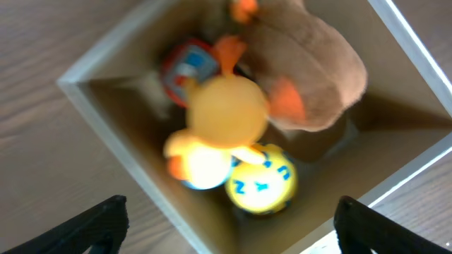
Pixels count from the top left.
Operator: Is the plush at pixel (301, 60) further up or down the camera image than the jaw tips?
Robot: The plush at pixel (301, 60) is further up in the camera image.
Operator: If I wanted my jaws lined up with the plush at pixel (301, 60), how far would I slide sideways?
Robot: About 5 cm to the right.
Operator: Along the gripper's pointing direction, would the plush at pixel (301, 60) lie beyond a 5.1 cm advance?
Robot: yes
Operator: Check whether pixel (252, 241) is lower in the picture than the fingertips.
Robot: Yes.
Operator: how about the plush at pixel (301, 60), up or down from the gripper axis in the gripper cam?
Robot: That's a move up.
